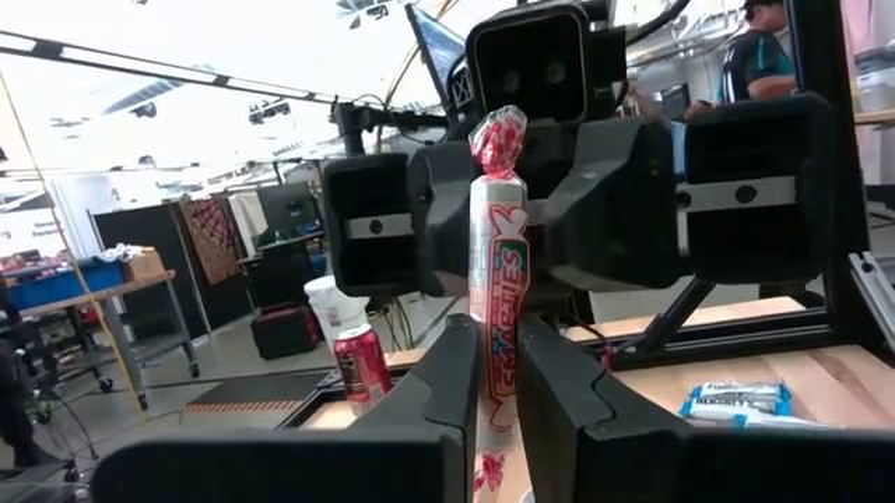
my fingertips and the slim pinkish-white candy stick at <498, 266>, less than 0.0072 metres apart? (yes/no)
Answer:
No.
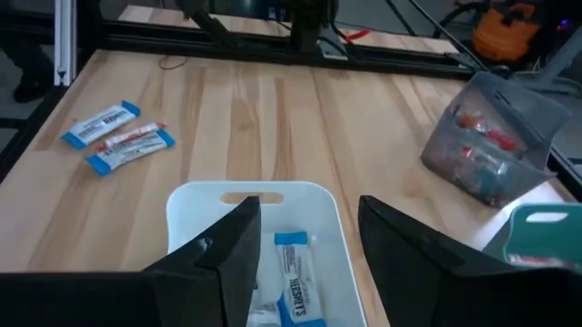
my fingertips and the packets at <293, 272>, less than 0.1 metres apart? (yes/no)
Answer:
No.
